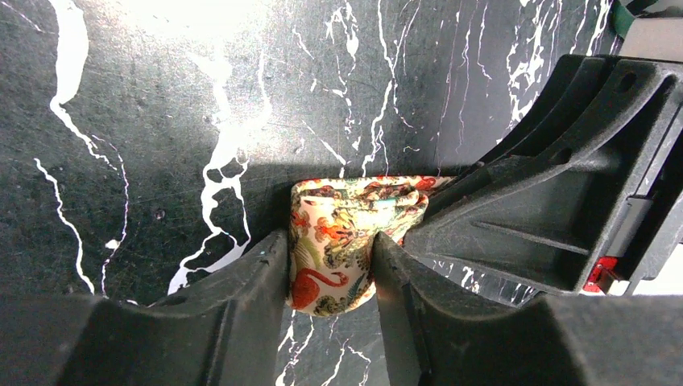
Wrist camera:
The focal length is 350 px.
Give me the fingertip distance to the cloth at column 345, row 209. [m] Answer in JSON. -> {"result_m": 0.028}
